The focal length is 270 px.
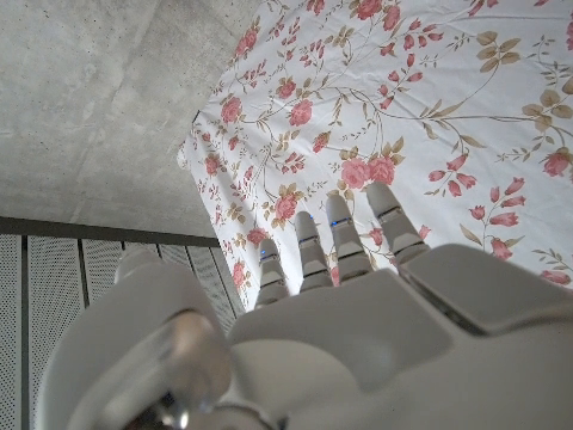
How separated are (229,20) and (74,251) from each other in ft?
3.546

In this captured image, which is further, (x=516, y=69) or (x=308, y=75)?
(x=308, y=75)

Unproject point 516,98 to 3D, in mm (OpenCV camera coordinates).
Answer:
(317, -150, 424)

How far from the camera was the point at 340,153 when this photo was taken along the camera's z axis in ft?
1.841

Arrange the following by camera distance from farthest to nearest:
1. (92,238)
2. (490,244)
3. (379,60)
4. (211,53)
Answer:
1. (92,238)
2. (211,53)
3. (379,60)
4. (490,244)

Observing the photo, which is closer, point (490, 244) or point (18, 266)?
point (490, 244)

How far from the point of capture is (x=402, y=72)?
1.717 feet

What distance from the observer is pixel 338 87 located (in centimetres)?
59.6

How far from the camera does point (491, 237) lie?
405mm

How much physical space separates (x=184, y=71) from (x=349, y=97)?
26.04 inches

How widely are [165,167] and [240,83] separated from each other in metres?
0.603

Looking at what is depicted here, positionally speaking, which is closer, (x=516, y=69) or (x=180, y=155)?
(x=516, y=69)

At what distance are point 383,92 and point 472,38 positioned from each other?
5.33 inches

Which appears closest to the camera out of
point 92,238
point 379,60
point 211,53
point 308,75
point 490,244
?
point 490,244

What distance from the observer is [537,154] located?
1.307 feet

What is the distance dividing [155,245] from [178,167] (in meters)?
0.476

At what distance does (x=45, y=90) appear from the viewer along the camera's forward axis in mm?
739

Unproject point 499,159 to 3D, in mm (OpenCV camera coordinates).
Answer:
(295, -71, 419)

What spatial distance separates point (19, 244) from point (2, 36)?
0.698 metres

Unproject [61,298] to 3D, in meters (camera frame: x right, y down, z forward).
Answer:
(-0.888, 0.300, 0.931)

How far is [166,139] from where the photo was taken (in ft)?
3.572

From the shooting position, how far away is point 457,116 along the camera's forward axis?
0.460 metres

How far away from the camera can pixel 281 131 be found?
66.9 cm
